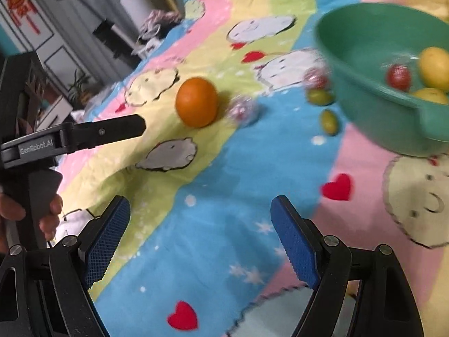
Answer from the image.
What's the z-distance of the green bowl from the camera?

19.1 cm

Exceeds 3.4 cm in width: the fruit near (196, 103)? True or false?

True

